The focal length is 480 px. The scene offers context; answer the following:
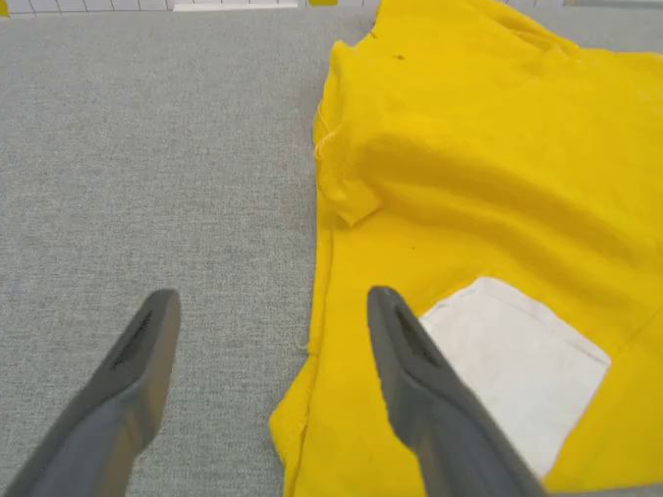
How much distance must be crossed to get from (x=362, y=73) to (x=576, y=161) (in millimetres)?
114

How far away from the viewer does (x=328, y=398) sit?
0.165 m

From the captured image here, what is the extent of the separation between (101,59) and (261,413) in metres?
0.269

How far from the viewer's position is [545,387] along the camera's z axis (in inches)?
6.89

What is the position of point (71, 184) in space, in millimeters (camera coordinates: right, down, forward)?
(-132, -33, 227)

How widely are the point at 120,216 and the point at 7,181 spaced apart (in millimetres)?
73

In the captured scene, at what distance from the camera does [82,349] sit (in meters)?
0.175

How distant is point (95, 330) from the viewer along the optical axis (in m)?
0.180

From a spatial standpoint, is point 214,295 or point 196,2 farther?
point 196,2

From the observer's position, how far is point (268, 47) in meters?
0.322

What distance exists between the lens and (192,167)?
239mm

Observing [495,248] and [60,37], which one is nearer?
[495,248]

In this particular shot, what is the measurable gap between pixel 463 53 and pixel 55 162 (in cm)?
25.0

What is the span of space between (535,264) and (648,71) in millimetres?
187

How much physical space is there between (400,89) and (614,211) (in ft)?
0.417

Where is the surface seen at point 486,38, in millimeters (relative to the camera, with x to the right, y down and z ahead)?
(95, -131, 318)

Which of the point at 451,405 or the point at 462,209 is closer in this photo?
the point at 451,405

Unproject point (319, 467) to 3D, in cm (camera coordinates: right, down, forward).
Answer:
(-0.4, 7.1, 15.2)

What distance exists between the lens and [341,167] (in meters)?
0.204

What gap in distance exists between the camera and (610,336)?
7.54 inches

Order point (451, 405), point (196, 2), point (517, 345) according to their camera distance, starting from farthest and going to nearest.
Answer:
point (196, 2), point (517, 345), point (451, 405)

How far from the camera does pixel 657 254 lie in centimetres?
21.4

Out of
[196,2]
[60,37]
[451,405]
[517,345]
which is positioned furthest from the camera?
[196,2]
